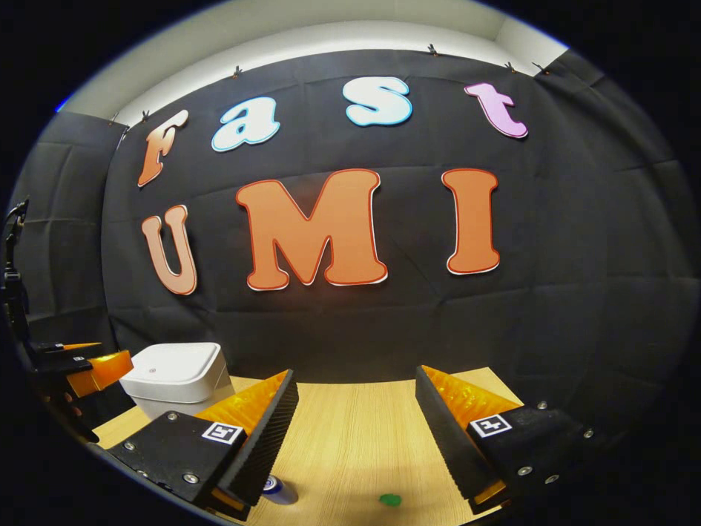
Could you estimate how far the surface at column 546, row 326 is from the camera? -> Around 0.555 m.
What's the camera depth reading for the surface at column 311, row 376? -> Roughly 0.622 m.
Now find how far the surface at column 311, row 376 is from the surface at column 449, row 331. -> Approximately 0.410 m.
